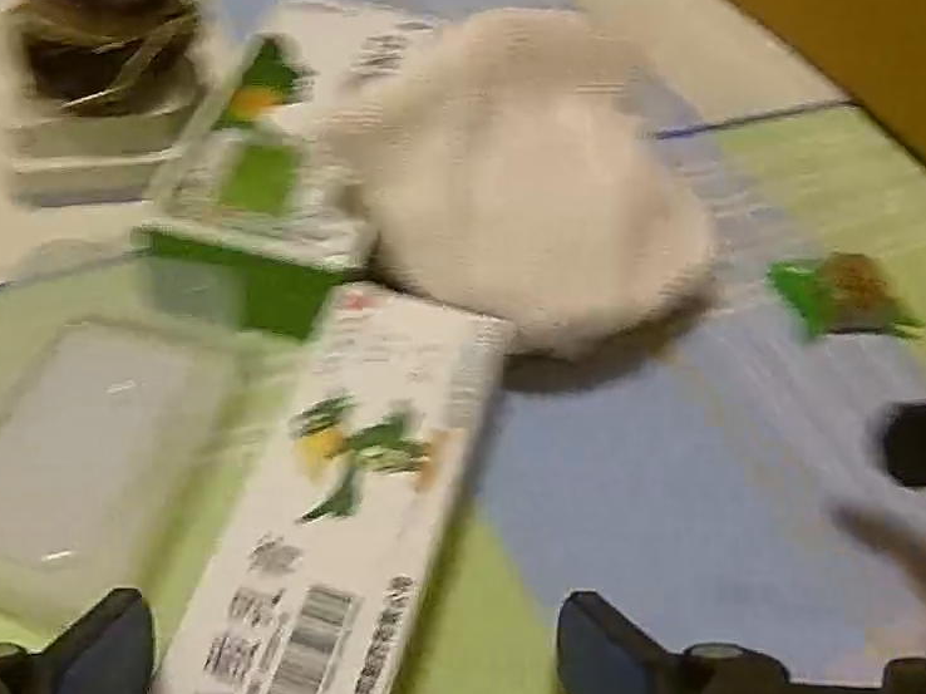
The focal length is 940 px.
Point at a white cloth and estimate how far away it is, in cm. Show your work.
Position in the image: (511, 192)
Edges: (443, 33), (602, 338)
Apparent size = √((602 - 443)² + (338 - 33)²) = 344 px
Real size ≈ 7.8 cm
Depth = focal length · real size / apparent size = 940 · 7.8 / 344 = 21.3 cm
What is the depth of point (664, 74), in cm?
32.3
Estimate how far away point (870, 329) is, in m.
0.245
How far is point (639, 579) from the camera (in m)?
0.195
